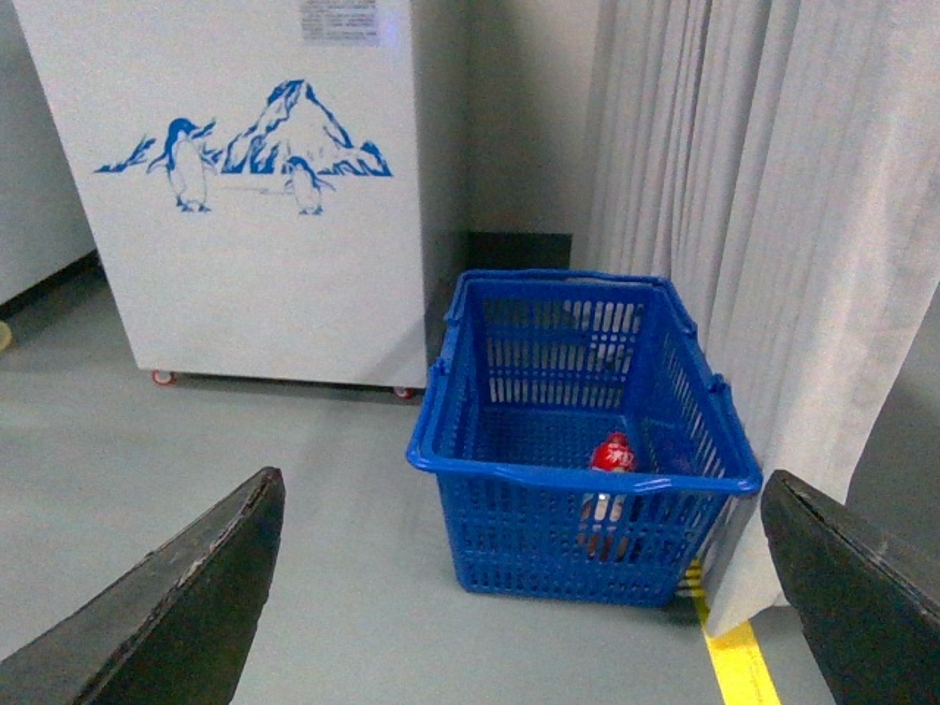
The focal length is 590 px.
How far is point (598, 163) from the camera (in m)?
1.071
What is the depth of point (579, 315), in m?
0.847
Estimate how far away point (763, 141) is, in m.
0.500
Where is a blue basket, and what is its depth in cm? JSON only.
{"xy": [555, 360], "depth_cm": 88.1}
